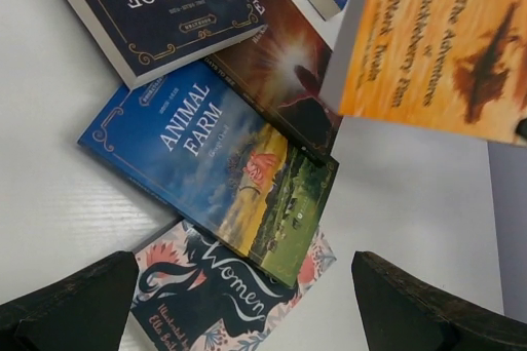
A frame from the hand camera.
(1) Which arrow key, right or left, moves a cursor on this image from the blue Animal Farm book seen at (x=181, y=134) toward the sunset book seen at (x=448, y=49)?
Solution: Right
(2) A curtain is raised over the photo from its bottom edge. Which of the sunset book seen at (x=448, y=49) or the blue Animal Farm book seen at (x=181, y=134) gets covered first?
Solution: The blue Animal Farm book
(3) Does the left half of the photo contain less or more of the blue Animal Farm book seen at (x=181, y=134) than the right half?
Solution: More
